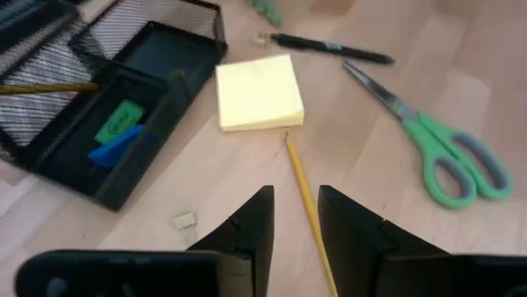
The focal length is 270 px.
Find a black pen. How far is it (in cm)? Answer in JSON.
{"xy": [290, 41], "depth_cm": 30.7}
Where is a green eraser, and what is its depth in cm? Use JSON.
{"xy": [123, 120], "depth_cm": 23.8}
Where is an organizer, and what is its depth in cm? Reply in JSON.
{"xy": [52, 122], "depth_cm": 23.2}
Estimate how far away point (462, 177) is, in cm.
23.2
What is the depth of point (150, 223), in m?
0.210
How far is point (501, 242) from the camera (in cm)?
21.6
